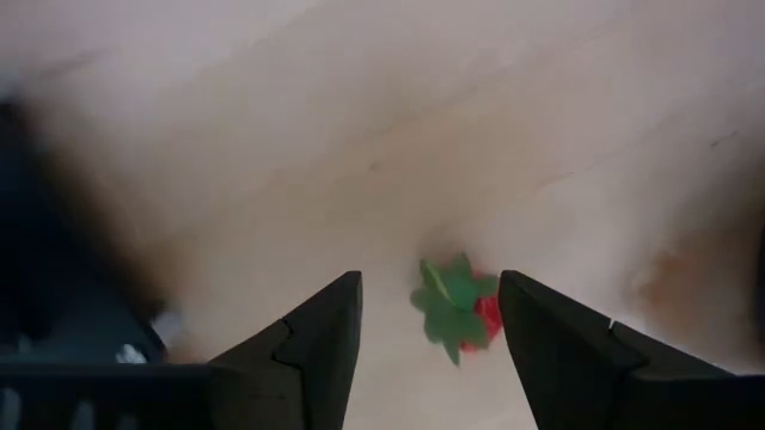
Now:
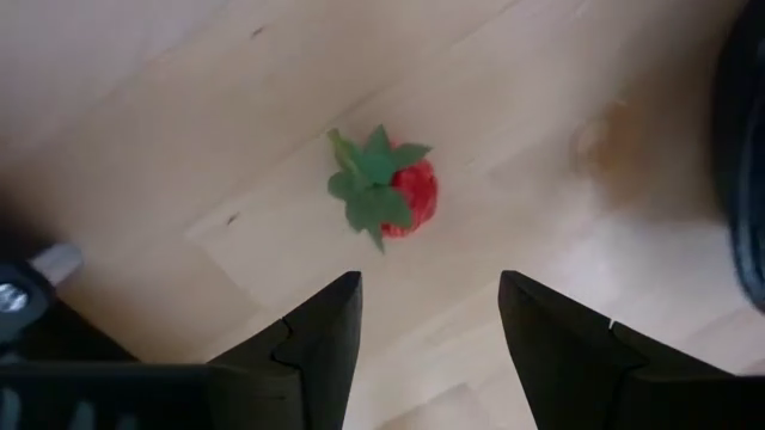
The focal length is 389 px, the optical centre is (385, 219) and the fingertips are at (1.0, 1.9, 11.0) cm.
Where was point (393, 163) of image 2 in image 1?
[476, 290]
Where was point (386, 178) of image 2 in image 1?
[470, 304]
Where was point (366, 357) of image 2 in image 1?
out of view
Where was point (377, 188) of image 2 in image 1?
[461, 312]
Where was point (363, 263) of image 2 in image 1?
[437, 371]
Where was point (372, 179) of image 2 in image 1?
[458, 305]
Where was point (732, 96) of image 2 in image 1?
out of view
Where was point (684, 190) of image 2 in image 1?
[728, 333]
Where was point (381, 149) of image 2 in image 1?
[465, 276]
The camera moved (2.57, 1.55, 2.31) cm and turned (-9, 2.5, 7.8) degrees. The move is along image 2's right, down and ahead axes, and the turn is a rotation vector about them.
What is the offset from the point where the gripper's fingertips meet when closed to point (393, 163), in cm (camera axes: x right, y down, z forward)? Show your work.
In image 1: (476, 290)
Lens distortion: small
Corrected for the turn = (476, 290) rotated by (9, -2.5, -7.8) degrees = (462, 216)
Parallax in x = 462 - 393 = 69 px
Pixels from centre = 462 - 385 = 77 px
Depth = (focal length · move right - pixels from centre · move ahead) / parallax = (389 · 2.57 - 77 · 2.31) / 69 = (999.73 - 177.87) / 69 = 821.86 / 69 = 11.9 cm
Right of the camera = (x - centre x) · depth / focal length = (393 - 385) · 11.9 / 389 = 0.2 cm
Down from the camera = (y - centre y) · depth / focal length = (163 - 219) · 11.9 / 389 = -1.7 cm
Offset = (right, down, depth) - fingertips = (0.2, -1.7, 11.9) - (1.0, 1.9, 11.0) = (-0.8, -3.6, 0.9) cm
Is that point where the fingertips would close? no
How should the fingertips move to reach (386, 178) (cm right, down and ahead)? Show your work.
In image 1: (470, 304)
Lens distortion: small
Corrected for the turn = (470, 304) rotated by (9, -2.5, -7.8) degrees = (457, 231)
Parallax in x = 457 - 386 = 71 px
Pixels from centre = 457 - 385 = 72 px
Depth = (focal length · move right - pixels from centre · move ahead) / parallax = (389 · 2.57 - 72 · 2.31) / 71 = (999.73 - 166.32) / 71 = 833.41 / 71 = 11.7 cm
Right of the camera = (x - centre x) · depth / focal length = (386 - 385) · 11.7 / 389 = 0.0 cm
Down from the camera = (y - centre y) · depth / focal length = (178 - 219) · 11.7 / 389 = -1.2 cm
Offset = (right, down, depth) - fingertips = (0.0, -1.2, 11.7) - (1.0, 1.9, 11.0) = (-1.0, -3.1, 0.7) cm
Is that point where the fingertips would close? no
